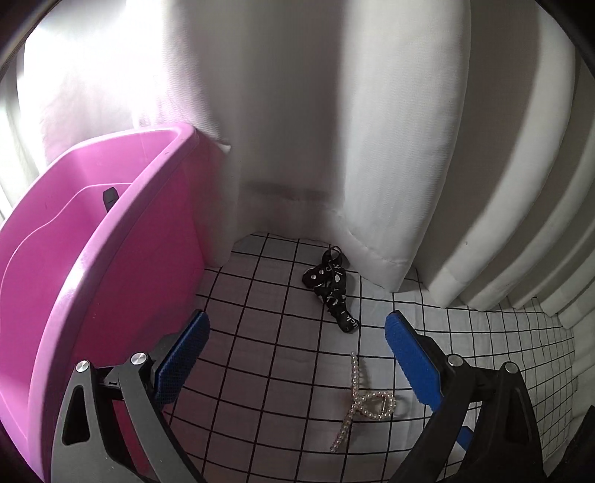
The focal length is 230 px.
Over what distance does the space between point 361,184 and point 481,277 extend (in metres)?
0.223

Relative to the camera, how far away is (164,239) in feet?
0.536

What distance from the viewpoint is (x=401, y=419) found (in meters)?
0.181

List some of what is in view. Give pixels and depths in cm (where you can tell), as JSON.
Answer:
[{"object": "pink tub", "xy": [85, 283]}, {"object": "black patterned hair tie", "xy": [332, 286]}, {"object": "black watch strap", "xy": [109, 198], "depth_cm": 19.6}]

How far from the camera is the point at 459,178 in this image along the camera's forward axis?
0.185 m

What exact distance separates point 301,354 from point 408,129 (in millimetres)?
236

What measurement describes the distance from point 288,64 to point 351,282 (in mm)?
268

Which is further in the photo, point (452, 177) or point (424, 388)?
point (452, 177)

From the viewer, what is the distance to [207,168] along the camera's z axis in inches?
7.62

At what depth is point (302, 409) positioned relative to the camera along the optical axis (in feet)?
0.629

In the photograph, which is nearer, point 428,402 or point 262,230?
point 428,402

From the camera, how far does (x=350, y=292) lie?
28.5cm

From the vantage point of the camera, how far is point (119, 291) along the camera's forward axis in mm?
107

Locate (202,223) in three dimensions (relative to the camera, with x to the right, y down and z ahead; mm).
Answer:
(-105, -28, 238)

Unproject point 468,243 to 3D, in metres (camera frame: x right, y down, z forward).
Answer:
(0.186, -0.006, 0.198)

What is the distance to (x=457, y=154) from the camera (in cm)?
17.2

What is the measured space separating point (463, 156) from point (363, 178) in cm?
11.0

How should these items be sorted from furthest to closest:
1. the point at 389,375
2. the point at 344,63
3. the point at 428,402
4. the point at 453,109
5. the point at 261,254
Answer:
the point at 261,254 > the point at 389,375 > the point at 344,63 > the point at 453,109 > the point at 428,402
